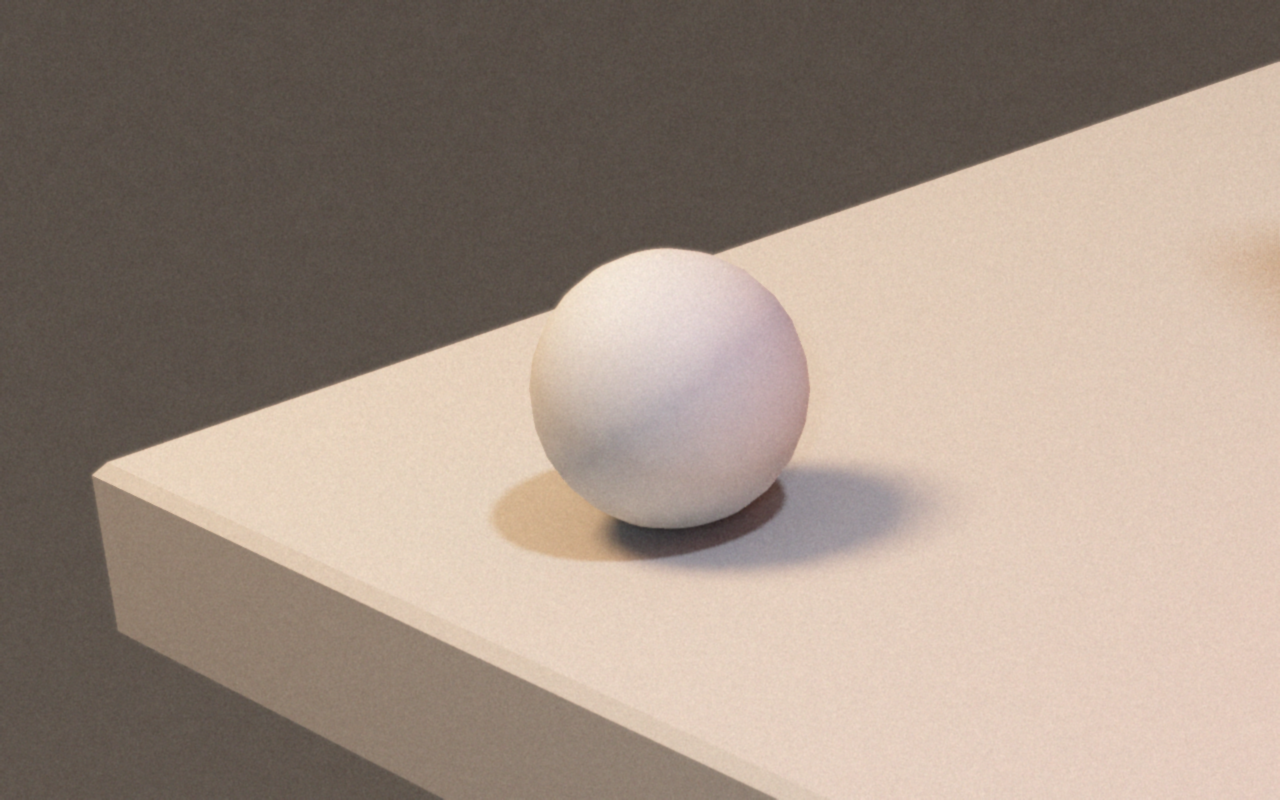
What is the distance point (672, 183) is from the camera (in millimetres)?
3558

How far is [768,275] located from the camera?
890 millimetres

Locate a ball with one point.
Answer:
(669, 388)

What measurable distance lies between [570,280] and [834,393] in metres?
2.569

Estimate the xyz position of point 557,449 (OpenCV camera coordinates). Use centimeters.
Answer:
(-1.2, 0.7, 77.8)

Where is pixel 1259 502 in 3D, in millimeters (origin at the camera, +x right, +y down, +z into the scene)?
(87, 14, 772)

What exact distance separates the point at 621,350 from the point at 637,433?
0.039ft

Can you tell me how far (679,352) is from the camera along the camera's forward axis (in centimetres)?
76.7

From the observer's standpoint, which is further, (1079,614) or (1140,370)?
(1140,370)

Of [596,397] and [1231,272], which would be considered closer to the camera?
[596,397]

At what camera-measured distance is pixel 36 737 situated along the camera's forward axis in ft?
9.270

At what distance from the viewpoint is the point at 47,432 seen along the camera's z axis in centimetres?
325.9

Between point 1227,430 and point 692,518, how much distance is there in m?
0.081

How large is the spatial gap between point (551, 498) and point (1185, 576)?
0.105m

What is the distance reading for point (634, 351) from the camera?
0.768m

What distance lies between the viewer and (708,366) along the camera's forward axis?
76.8 cm

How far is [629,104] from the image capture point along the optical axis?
373.2 centimetres

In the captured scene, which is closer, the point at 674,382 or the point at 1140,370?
the point at 674,382
